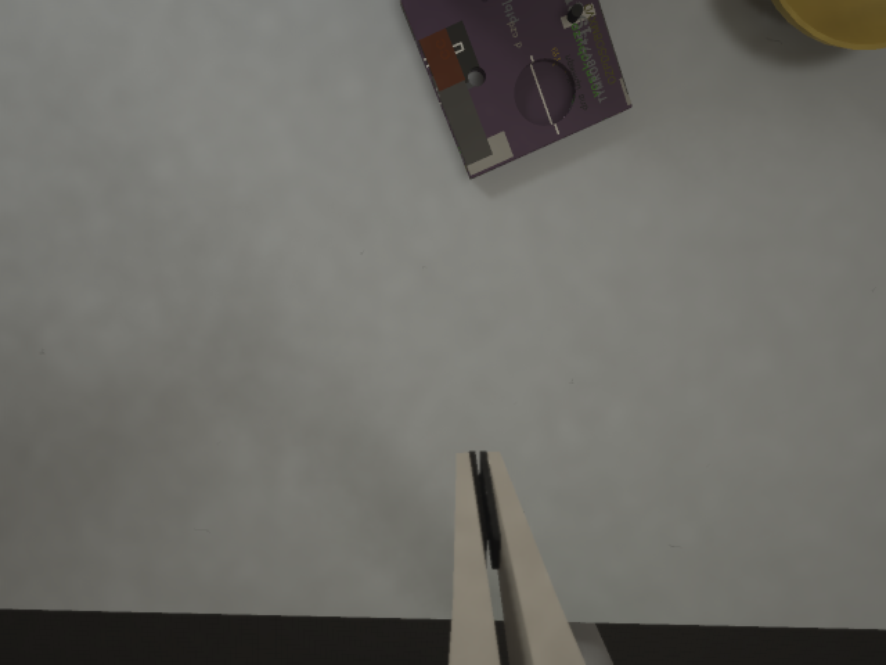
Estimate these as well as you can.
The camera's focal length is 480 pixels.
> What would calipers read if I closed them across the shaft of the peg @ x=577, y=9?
0.7 cm
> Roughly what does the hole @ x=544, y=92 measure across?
4.0 cm
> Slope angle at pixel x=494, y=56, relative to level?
0 degrees
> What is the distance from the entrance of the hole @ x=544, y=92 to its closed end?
0.6 cm
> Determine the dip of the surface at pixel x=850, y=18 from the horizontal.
33 degrees
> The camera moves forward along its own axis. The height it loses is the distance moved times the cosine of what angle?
12 degrees
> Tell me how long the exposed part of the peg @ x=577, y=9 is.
1.0 cm
